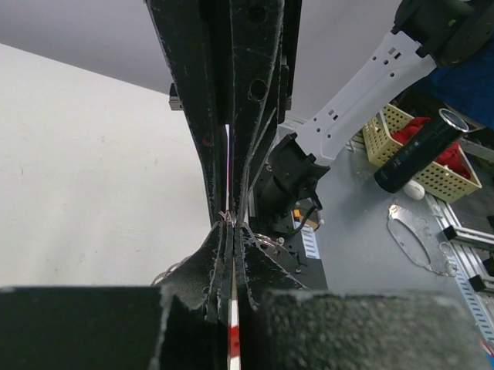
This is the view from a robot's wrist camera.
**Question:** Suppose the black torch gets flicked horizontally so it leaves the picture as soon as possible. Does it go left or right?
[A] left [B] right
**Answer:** [B]

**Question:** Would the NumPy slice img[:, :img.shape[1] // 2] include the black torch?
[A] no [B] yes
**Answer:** [A]

